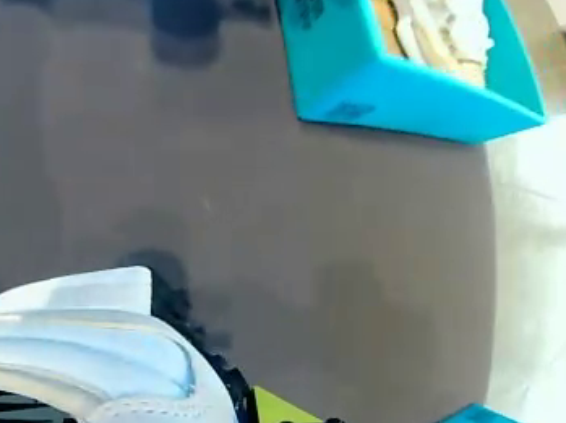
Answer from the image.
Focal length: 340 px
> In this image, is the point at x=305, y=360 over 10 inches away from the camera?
Yes
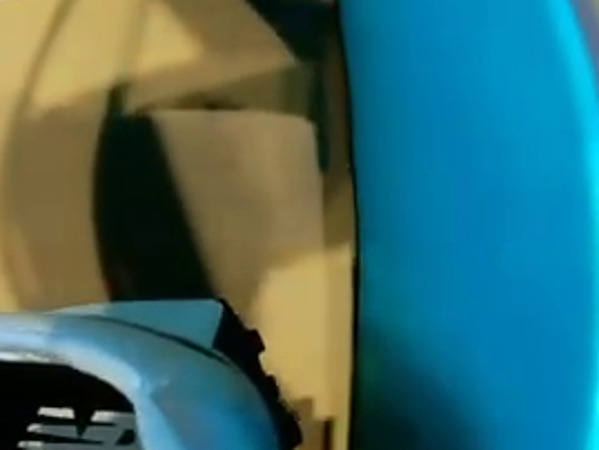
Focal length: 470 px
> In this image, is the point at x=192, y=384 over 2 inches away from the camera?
Yes
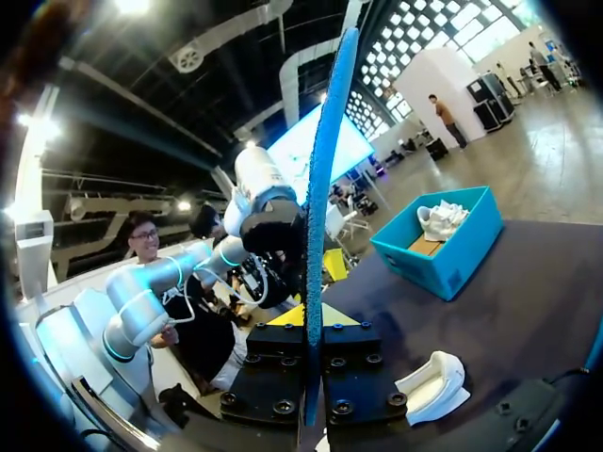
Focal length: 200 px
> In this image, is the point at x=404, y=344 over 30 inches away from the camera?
No
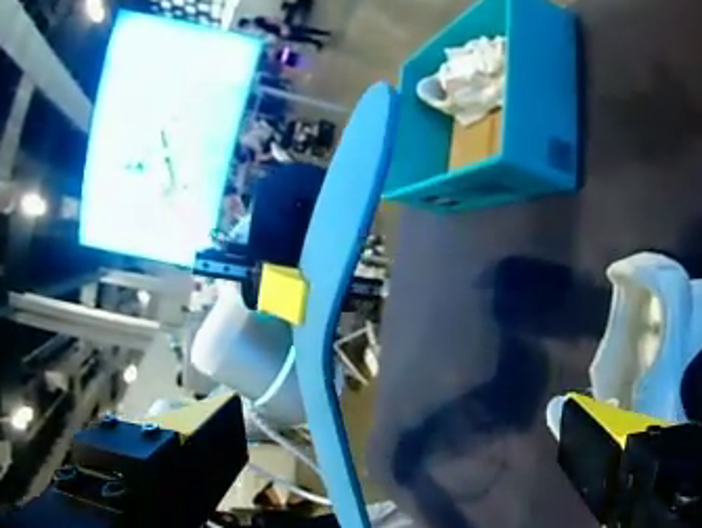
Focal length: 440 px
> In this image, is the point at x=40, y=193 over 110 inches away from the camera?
Yes
